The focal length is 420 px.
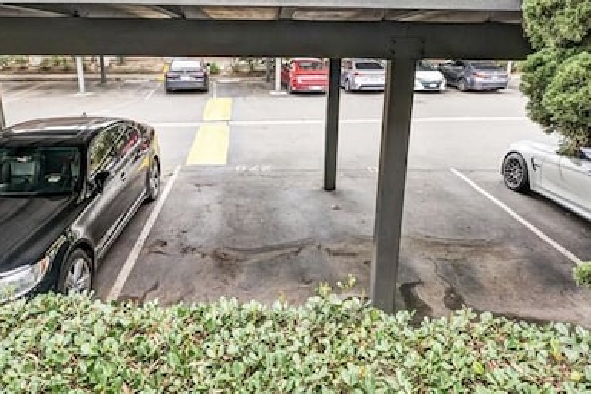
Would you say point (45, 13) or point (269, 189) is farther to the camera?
point (269, 189)

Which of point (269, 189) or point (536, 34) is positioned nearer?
point (536, 34)

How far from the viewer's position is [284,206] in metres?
6.65

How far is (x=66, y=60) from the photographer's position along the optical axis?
20745 mm

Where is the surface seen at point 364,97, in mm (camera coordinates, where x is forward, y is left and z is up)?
(16222, -2646, 3945)

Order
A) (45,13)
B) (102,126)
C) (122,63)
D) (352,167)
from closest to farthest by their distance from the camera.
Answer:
(45,13), (102,126), (352,167), (122,63)

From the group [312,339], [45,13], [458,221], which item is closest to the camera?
[312,339]

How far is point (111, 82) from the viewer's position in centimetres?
1948

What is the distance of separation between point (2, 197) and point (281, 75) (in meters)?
15.8

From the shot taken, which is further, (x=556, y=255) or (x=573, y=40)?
(x=556, y=255)

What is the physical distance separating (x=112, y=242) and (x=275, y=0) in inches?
148

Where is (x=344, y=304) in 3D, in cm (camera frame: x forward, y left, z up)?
(224, -24, -53)

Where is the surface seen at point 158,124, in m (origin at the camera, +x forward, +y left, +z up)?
(12.01, 4.04, 2.15)

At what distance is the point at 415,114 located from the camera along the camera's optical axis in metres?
13.2

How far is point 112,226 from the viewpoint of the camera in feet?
15.8

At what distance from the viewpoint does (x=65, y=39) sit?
280 cm

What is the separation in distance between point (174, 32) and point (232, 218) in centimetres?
362

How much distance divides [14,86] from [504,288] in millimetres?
20656

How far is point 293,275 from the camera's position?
15.9 ft

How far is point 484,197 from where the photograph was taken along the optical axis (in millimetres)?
7114

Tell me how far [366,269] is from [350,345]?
310cm

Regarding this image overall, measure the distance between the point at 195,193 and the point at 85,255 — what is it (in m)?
3.08

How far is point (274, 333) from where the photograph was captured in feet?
6.70
